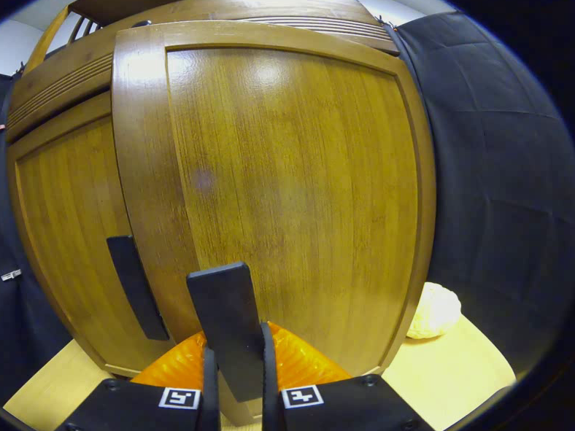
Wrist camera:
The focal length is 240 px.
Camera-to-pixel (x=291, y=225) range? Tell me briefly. From where the picture was taken, pixel (x=291, y=225) is about 18.7 cm away.
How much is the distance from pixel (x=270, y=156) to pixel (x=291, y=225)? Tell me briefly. A straight line from pixel (x=270, y=156) to pixel (x=291, y=225) would be 6.4 cm long.
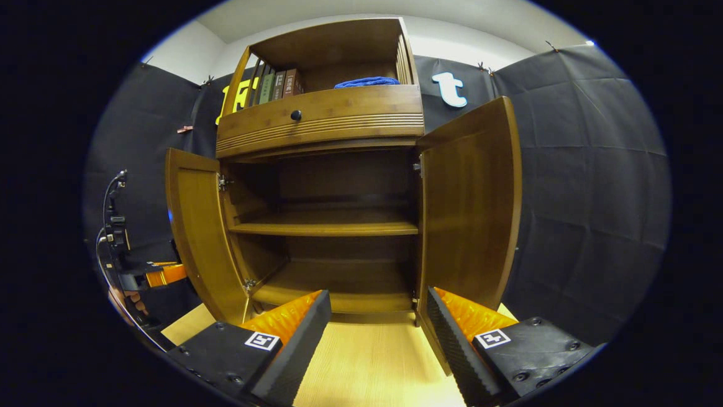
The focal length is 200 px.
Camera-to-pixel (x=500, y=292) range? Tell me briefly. From where the picture was taken, pixel (x=500, y=292) is about 15.2 cm away.
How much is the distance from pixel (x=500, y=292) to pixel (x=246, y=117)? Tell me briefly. A straight line from pixel (x=500, y=292) to pixel (x=246, y=117) would be 62.9 cm long.
